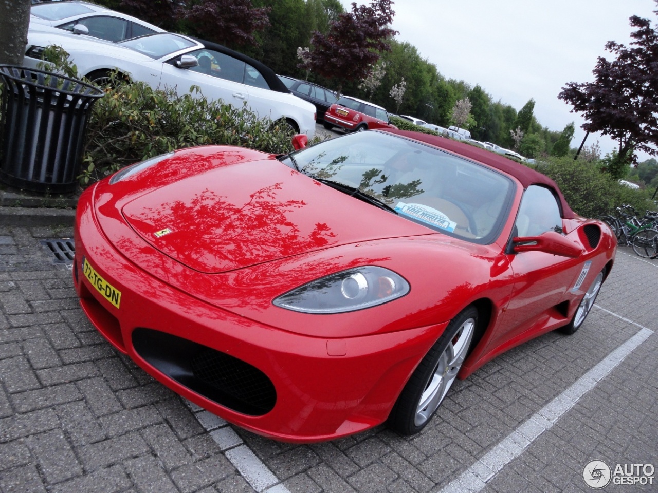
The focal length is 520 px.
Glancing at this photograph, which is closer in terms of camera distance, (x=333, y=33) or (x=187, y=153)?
(x=187, y=153)

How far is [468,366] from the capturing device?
109 inches

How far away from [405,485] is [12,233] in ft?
9.51

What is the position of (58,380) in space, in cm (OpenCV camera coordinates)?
(-111, 55, 215)

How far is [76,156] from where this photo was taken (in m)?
3.76

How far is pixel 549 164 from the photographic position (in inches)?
542

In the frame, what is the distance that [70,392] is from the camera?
6.89 ft

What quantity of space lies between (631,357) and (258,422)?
4.11 m

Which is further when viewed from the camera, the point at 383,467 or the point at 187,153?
the point at 187,153

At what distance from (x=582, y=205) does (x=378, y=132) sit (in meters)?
10.8

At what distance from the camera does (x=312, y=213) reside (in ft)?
8.26

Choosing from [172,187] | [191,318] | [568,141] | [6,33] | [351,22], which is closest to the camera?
[191,318]

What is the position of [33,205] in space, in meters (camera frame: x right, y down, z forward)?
(-2.06, -0.29, 3.64)

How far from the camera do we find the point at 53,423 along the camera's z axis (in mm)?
1917

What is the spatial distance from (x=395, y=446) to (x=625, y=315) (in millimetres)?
4968

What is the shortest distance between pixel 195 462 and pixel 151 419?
0.28 metres

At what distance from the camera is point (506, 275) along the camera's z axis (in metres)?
2.63

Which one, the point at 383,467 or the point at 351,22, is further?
the point at 351,22

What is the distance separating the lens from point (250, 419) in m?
1.92

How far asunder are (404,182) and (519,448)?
1.57 metres

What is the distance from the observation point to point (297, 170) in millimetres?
3131

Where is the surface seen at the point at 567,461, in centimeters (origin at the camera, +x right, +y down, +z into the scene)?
(124, 112, 272)

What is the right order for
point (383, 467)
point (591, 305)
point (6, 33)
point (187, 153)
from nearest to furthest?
1. point (383, 467)
2. point (187, 153)
3. point (6, 33)
4. point (591, 305)
